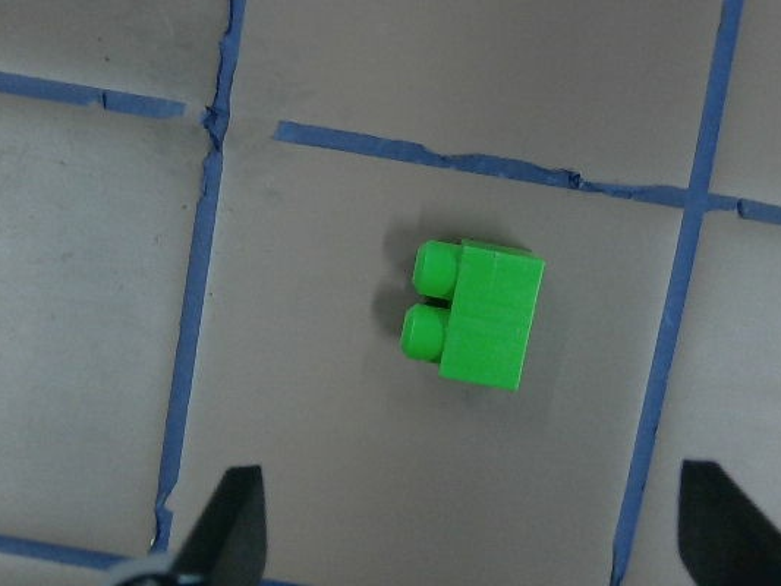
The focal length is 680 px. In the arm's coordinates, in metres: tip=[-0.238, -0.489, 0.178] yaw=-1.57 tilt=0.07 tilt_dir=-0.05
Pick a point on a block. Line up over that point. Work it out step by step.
Block: pixel (471, 330)
Where the gripper would land: (443, 345)
Gap right in the picture ≈ 0.013 m
Gap up in the picture ≈ 0.007 m
Picture right, in the arm's axes = (cos(yaw), sin(yaw)) = (cos(-1.57), sin(-1.57)) = (0.001, -1.000)
Picture up, in the arm's axes = (-sin(yaw), cos(yaw)) = (1.000, 0.001)
Move = gap right * picture right + gap up * picture up = 0.013 * (0.001, -1.000) + 0.007 * (1.000, 0.001) = (0.007, -0.013) m
New position = tip + move = (-0.238, -0.489) + (0.007, -0.013) = (-0.231, -0.502) m
Length of the move = sqrt(0.007^2 + (-0.013)^2) = 0.015 m
Lined up already (within 0.02 m)? 0.015 < 0.02, so yes
